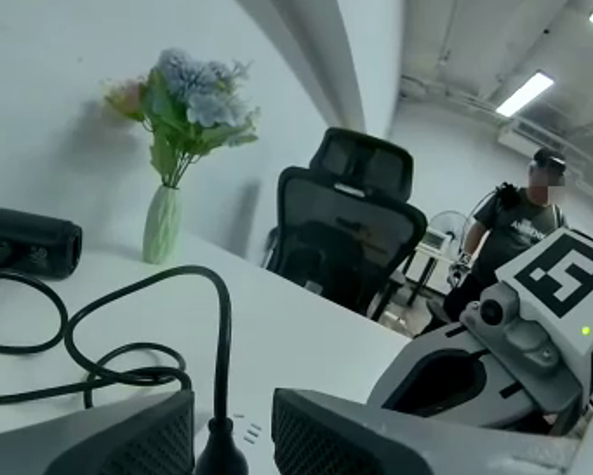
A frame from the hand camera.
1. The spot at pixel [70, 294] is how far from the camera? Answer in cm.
approx. 24 cm
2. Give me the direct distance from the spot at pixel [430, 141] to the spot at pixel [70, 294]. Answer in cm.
approx. 532 cm
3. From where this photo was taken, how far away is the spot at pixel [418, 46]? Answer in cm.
approx. 314 cm
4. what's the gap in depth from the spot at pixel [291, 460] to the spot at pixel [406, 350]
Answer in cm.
approx. 10 cm
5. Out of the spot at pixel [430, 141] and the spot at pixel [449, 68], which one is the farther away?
the spot at pixel [430, 141]
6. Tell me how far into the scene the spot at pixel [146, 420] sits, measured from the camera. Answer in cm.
approx. 6 cm
